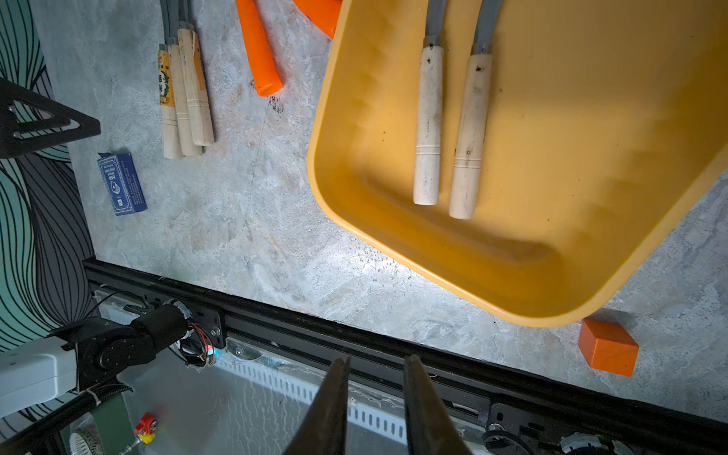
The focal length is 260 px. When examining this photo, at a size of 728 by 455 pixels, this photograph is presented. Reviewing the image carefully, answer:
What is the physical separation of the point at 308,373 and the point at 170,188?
1.149ft

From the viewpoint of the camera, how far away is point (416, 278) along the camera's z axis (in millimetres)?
297

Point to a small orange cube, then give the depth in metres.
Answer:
[608,346], 0.216 metres

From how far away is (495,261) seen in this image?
0.248 meters

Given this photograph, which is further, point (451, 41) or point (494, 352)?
point (494, 352)

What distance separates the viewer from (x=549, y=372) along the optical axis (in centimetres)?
26.6

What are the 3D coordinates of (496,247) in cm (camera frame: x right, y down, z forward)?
(12.4, 2.1, 25.3)

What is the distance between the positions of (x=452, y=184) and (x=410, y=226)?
56 millimetres

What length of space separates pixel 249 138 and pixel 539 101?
32.5 cm

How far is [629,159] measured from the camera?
19.7 centimetres

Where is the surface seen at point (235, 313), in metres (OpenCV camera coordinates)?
(-0.227, 0.139, 0.428)

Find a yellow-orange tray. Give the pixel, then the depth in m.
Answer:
(551, 158), 0.222 m

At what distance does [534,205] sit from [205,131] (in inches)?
15.39

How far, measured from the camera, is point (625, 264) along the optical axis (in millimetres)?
164

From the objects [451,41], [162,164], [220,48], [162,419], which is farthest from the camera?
[162,419]

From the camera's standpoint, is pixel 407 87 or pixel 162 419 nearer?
pixel 407 87

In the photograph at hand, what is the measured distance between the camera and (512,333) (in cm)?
27.2

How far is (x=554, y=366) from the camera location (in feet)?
0.864

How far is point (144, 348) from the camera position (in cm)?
37.9
